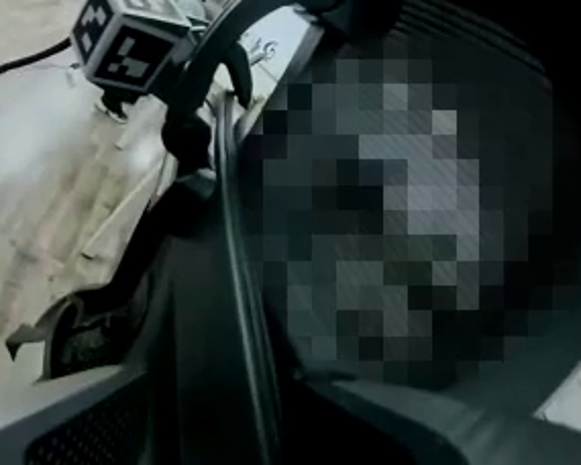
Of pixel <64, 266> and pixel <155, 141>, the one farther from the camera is pixel <155, 141>.
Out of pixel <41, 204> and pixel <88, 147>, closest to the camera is pixel <41, 204>.
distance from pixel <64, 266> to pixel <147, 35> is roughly one hundred thirteen centimetres
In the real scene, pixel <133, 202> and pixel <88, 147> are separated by seventy-six centimetres, point to point.
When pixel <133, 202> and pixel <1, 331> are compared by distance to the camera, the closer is pixel <1, 331>.
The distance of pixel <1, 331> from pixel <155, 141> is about one hundred seventy-five centimetres.
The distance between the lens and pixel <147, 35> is twenty centimetres.
